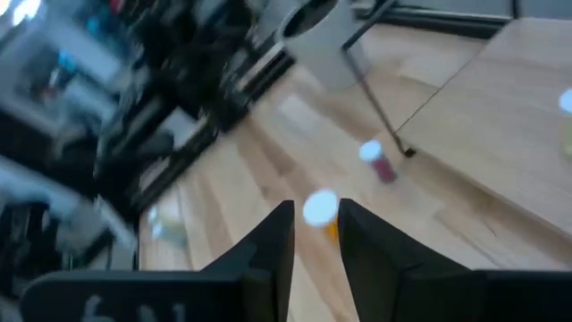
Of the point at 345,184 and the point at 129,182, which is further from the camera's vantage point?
the point at 129,182

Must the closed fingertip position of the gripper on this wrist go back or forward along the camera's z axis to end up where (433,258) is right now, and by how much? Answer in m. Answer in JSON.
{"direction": "back", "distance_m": 0.047}

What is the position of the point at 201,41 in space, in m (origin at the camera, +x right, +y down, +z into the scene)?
(-0.176, -0.243, 0.582)

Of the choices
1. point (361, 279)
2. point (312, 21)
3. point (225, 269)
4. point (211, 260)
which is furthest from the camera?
point (312, 21)

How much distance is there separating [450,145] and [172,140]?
26.55 inches

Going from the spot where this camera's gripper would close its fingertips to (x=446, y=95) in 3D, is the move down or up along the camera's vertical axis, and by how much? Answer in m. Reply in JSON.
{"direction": "up", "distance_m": 0.101}

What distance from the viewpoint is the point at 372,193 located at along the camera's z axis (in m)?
0.39

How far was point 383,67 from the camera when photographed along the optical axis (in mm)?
537

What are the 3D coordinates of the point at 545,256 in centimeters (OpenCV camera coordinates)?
(21.9, 8.0, 24.5)

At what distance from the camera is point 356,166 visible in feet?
1.43

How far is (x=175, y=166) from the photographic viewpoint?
0.77m

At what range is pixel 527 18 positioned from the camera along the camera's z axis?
13.64 inches

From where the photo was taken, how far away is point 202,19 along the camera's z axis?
1.957ft

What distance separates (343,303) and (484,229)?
6.56 inches

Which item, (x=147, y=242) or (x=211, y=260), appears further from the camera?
(x=147, y=242)

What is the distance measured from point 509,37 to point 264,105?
1.722ft

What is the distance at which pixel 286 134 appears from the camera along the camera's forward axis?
604mm

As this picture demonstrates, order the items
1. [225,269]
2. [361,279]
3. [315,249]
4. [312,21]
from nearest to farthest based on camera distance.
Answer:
[225,269] < [361,279] < [315,249] < [312,21]

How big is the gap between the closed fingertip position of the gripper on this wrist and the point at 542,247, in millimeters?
259

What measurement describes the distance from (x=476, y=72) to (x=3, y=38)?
10.902ft

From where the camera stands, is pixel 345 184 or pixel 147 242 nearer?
pixel 345 184

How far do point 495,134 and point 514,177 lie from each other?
5.4 cm

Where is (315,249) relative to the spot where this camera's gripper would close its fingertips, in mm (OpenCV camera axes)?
(25, 99, 282)

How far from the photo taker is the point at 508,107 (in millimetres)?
296

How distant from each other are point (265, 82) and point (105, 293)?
772 mm

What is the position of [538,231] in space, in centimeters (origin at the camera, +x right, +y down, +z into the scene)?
(22.4, 6.2, 25.7)

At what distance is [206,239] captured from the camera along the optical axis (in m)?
0.55
